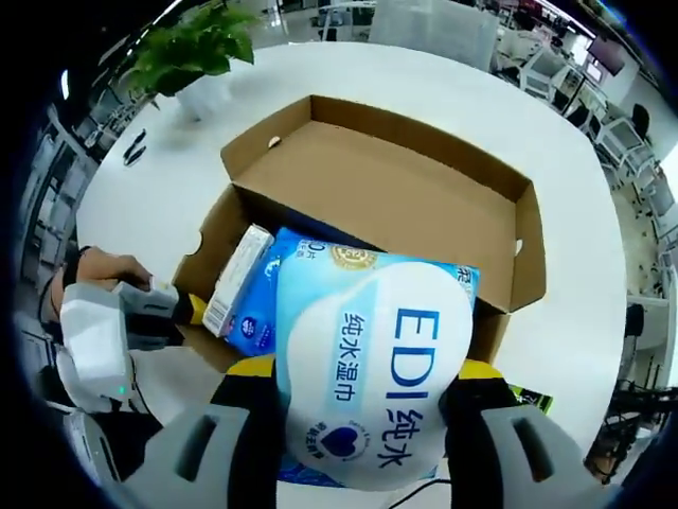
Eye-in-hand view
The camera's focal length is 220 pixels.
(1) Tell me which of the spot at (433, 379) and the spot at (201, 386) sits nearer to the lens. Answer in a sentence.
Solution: In the comparison between the spot at (433, 379) and the spot at (201, 386), the closer to the camera is the spot at (433, 379).
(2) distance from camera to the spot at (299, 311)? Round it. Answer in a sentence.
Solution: Measured from the camera, the spot at (299, 311) is 8 cm away.
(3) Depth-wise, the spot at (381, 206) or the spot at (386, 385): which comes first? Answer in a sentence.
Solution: Looking at the spot at (381, 206) and the spot at (386, 385), the camera sits closer to the spot at (386, 385).
